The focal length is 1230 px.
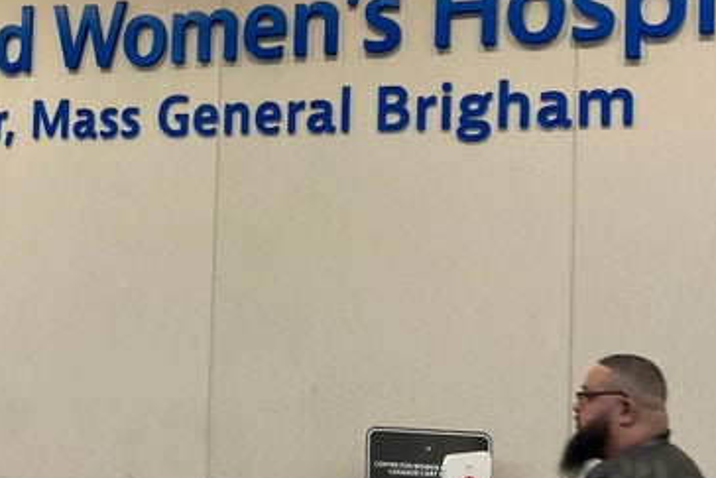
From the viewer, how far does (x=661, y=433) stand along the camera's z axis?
312cm

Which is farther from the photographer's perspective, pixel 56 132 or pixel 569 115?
pixel 56 132

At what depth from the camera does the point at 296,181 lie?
5.50m

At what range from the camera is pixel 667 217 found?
16.1 ft

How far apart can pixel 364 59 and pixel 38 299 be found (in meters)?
2.05

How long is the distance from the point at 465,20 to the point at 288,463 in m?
2.07

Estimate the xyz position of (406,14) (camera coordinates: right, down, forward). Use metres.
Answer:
(0.21, -0.97, 5.32)

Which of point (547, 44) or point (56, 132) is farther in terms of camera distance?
point (56, 132)

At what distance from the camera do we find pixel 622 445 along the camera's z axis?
3133mm

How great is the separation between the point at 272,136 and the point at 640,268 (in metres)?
1.69

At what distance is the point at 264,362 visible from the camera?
5.53m

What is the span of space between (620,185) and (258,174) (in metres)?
1.59

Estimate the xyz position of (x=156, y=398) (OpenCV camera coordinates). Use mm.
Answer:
(-942, 745, 5727)

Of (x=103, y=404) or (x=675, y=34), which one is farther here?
(x=103, y=404)

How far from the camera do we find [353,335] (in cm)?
538

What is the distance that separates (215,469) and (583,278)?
187 centimetres

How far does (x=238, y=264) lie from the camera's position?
220 inches

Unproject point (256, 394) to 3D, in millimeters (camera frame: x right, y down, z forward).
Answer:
(-455, 695, 5529)

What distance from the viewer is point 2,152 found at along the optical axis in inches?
240

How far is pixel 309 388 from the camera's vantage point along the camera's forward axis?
5439 mm

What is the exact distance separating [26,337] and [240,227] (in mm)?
1318
